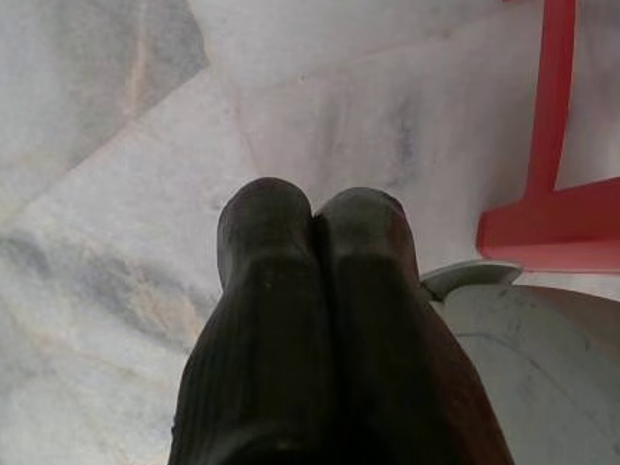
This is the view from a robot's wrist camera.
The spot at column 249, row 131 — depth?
Roughly 64.6 centimetres from the viewpoint.
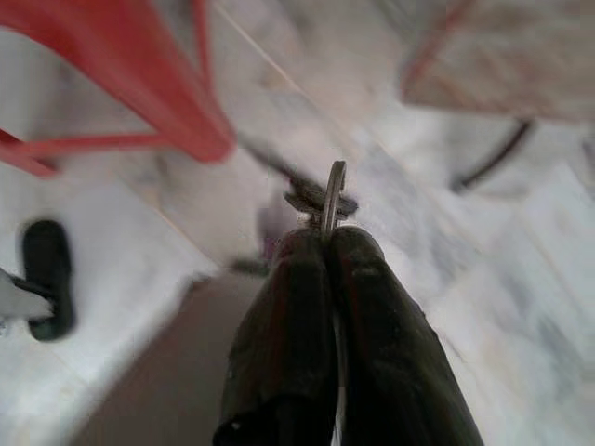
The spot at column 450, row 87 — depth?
Roughly 33.3 centimetres from the viewpoint.
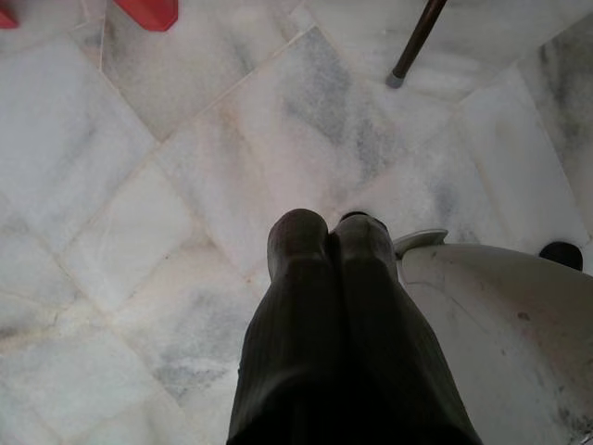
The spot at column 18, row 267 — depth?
Roughly 71.0 centimetres from the viewpoint.
